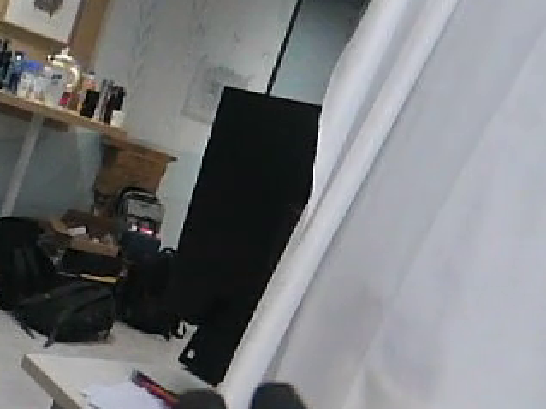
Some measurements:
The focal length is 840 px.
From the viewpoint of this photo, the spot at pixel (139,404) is 135.1 cm away.
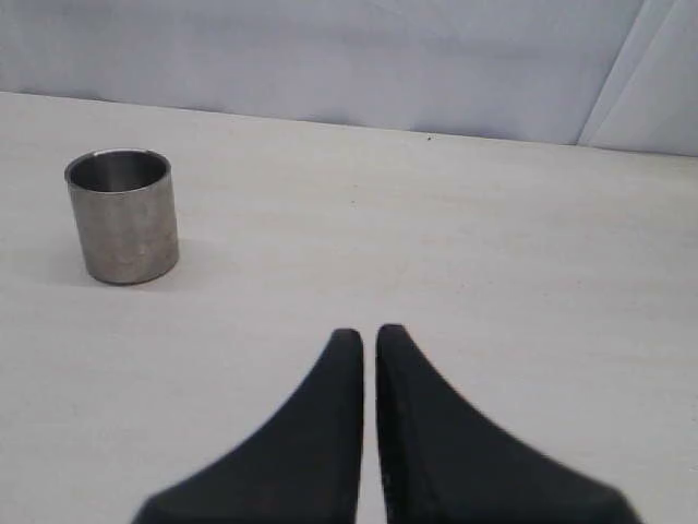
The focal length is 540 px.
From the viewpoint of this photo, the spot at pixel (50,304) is 37.8 cm away.
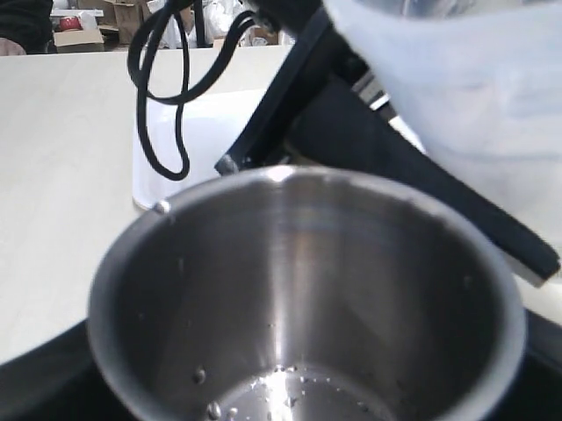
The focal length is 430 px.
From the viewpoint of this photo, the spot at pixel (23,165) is 33.8 cm away.
